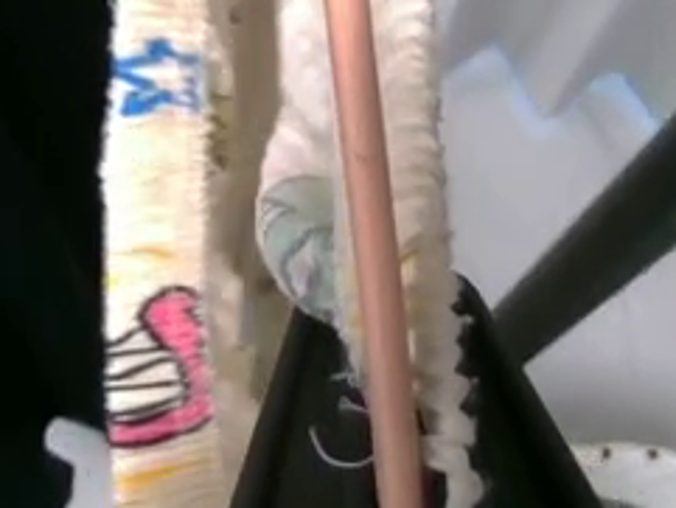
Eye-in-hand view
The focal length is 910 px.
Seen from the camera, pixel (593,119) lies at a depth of 1.33 m.
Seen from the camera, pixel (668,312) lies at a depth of 1.23 m.
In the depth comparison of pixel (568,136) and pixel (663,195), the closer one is pixel (663,195).
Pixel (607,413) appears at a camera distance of 1.16 m.
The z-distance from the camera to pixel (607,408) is 1.16 m.
